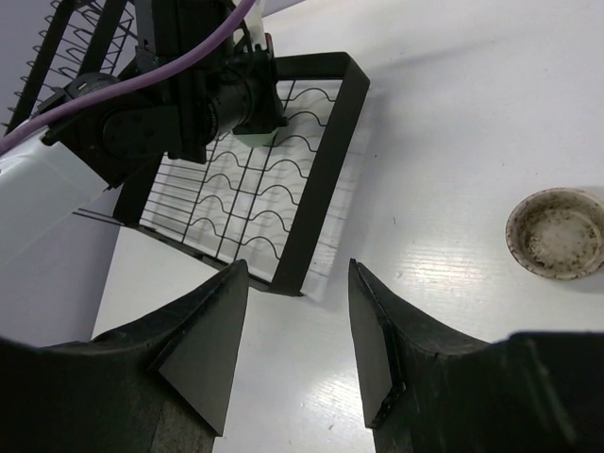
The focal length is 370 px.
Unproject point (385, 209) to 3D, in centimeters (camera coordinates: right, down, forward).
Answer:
(8.5, -1.7, 41.6)

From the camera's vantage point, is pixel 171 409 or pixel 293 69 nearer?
pixel 171 409

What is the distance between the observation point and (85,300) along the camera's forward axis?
0.745m

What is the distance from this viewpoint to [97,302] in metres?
0.763

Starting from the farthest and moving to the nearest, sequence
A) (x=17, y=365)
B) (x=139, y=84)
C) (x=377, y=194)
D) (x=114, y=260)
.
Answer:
(x=114, y=260) → (x=377, y=194) → (x=139, y=84) → (x=17, y=365)

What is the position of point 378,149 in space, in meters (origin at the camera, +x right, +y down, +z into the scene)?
(0.082, -0.089, 0.440)

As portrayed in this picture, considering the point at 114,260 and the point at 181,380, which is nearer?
the point at 181,380

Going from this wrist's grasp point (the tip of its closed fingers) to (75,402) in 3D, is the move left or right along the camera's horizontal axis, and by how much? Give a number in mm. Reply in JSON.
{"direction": "left", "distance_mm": 25}

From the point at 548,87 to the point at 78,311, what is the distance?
847 millimetres

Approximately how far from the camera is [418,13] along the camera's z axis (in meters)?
0.456

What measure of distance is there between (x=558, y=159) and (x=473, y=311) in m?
0.157

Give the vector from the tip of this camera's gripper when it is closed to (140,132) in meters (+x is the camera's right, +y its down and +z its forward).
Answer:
(-0.120, -0.086, 0.123)

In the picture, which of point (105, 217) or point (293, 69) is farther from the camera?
point (105, 217)

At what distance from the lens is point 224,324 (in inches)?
4.40

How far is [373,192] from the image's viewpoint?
0.430 m

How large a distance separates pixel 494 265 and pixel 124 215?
586 millimetres

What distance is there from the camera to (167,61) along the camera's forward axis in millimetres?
276

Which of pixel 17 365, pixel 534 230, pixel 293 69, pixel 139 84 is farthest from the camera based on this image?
pixel 293 69

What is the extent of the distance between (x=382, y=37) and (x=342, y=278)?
31.7 centimetres

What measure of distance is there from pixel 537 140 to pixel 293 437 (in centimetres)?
39.6

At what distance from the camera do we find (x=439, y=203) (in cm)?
38.1

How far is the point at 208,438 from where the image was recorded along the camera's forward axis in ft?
0.316

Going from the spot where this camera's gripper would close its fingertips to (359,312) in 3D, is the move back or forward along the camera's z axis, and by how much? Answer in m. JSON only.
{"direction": "back", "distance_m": 0.034}

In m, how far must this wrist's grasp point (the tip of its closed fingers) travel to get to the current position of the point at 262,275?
0.341

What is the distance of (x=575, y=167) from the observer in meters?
0.319

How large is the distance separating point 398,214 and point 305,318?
0.163m

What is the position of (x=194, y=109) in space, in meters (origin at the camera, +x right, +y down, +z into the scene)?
(-0.093, -0.093, 0.299)
